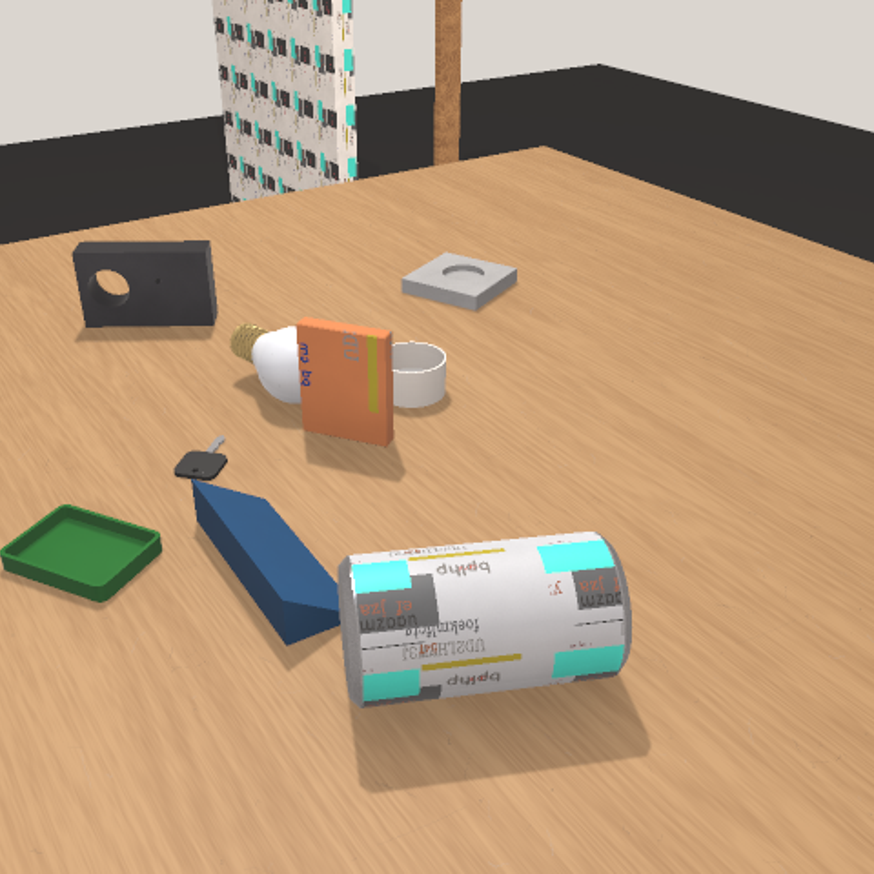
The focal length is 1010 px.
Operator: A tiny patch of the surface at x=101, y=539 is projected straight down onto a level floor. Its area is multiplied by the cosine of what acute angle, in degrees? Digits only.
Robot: 1
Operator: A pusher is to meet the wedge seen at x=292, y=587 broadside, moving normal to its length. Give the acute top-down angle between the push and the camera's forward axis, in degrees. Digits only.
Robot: 58
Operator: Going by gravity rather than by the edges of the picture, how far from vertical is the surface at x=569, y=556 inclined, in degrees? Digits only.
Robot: 84
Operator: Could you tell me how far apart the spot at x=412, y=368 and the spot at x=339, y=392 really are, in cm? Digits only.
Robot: 10.1
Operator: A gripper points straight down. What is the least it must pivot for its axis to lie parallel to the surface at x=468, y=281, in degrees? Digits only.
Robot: 83
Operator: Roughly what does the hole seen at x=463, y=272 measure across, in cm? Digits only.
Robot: 3.6
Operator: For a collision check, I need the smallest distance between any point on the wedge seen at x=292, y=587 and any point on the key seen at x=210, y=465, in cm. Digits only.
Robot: 3.5
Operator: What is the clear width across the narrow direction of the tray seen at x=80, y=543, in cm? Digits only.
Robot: 4.6
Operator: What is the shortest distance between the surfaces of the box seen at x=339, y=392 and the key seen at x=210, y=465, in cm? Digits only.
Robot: 5.0
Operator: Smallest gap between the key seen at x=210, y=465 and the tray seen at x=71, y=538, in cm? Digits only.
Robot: 6.1
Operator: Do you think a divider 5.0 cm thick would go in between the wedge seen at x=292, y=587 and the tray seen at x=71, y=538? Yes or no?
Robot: no
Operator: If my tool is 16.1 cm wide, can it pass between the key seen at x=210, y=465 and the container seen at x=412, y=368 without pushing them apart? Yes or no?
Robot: no
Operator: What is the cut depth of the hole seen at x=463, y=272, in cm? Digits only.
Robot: 0.5
